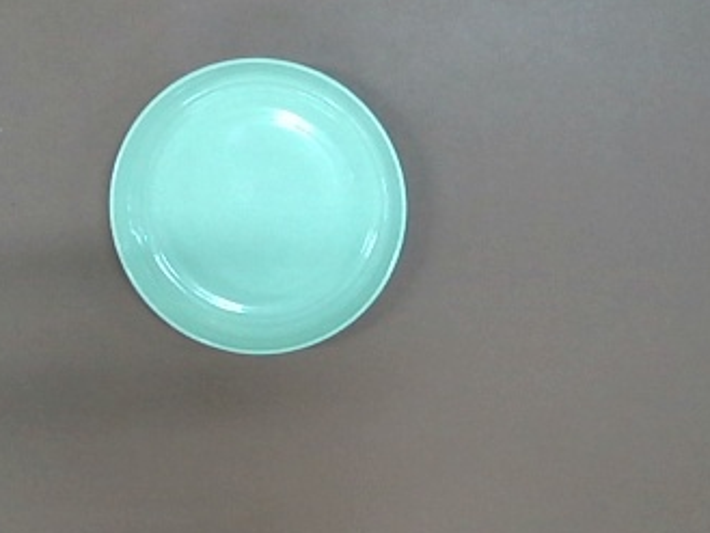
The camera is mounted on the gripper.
Prompt: From the viewpoint of this shot, is the spot at column 279, row 165 under 30 centimeters away?
Response: No.

Prompt: Find a mint plate. Give the pixel, then the depth in centimeters.
Response: column 257, row 206, 57.8 centimeters

Prompt: Please tell me the depth of the spot at column 102, row 76 as seen from the camera. (in centimeters) Number only.
Response: 56.6

